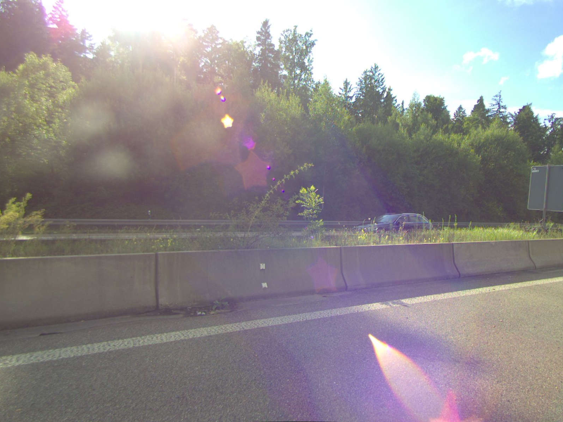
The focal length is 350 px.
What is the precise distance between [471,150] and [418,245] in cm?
3831

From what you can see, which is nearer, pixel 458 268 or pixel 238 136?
pixel 458 268

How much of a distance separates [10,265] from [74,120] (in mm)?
21140

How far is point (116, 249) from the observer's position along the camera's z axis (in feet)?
18.3

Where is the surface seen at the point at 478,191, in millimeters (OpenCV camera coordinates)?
(26662, -2588, 45577)

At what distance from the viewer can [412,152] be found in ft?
121

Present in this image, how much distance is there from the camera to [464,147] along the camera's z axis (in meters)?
40.7

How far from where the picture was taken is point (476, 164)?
1631 inches

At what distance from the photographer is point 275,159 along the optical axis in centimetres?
2848

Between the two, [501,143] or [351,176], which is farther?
[501,143]

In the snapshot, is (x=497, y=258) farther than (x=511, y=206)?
No

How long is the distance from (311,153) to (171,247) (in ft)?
84.0

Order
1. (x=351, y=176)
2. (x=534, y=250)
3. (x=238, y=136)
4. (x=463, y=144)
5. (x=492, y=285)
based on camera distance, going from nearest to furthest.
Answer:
(x=492, y=285) < (x=534, y=250) < (x=238, y=136) < (x=351, y=176) < (x=463, y=144)

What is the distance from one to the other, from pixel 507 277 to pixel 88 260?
8601mm

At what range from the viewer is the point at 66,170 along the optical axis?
82.5ft

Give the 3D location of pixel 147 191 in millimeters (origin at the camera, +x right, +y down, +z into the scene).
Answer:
(-10359, -1424, 27479)

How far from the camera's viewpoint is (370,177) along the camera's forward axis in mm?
34308

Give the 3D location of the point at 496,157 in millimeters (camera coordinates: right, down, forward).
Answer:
(28005, -6745, 43839)

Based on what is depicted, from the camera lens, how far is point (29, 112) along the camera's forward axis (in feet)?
75.5

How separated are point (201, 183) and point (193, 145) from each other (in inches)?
246

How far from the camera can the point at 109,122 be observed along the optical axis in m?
22.6

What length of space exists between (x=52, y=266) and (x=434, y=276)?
24.3 feet

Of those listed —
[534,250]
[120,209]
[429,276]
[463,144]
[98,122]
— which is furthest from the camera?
[463,144]
